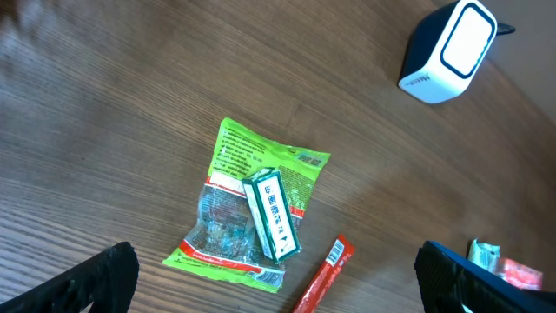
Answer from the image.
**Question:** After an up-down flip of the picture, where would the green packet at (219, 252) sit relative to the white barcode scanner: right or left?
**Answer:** Left

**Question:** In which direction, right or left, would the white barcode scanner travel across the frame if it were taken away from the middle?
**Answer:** Right

